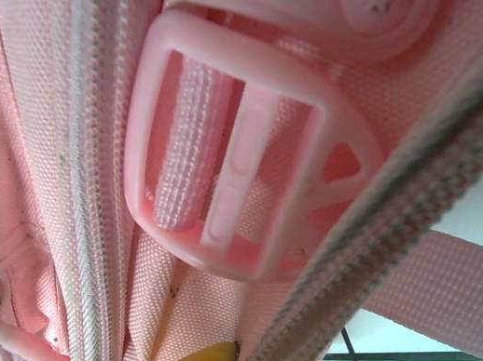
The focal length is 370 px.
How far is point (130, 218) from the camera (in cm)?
8.8
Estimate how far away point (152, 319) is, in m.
0.096
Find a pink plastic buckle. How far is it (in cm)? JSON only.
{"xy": [272, 74], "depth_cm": 6.3}
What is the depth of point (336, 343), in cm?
19.0
